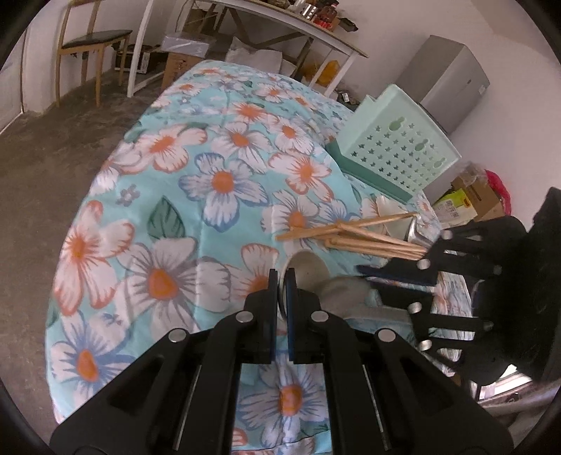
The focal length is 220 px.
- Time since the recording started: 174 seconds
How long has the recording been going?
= 174 seconds
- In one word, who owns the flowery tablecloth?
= Unknown
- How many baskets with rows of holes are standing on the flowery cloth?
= Just one
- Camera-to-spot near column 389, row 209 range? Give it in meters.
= 0.250
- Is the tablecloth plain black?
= No, it isn't.
